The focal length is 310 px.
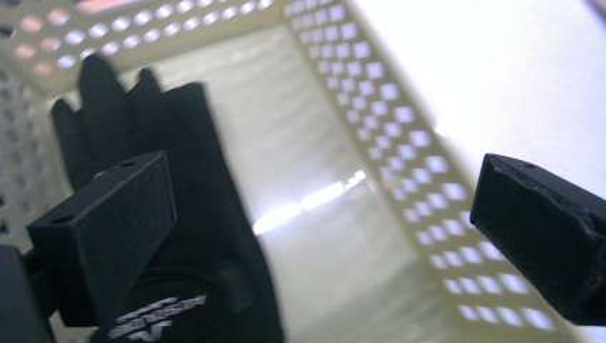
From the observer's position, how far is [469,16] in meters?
0.284

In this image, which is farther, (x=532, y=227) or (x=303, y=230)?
(x=303, y=230)

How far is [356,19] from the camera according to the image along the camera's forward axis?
0.168 meters

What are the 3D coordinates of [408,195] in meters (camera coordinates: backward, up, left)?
(-0.182, -0.014, -0.061)

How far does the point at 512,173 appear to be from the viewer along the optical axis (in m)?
0.070

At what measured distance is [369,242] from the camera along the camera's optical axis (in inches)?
7.87

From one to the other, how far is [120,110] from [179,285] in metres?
0.112

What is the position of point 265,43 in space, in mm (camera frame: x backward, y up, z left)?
(-252, 104, 31)

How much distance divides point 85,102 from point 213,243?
0.128 m

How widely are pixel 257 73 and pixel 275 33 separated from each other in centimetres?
4.3

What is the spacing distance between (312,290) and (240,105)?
0.454 ft

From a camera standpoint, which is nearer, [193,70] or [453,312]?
[453,312]

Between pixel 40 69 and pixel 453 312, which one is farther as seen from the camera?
pixel 40 69

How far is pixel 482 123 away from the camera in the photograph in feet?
0.794

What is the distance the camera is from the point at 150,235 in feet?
0.250

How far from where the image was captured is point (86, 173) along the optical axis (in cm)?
17.2

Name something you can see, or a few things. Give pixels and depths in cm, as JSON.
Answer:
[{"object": "pale yellow basket", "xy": [400, 143], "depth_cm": 17.1}, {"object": "black glove", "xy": [193, 215], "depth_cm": 16.6}]

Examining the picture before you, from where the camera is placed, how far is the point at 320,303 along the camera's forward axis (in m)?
0.184
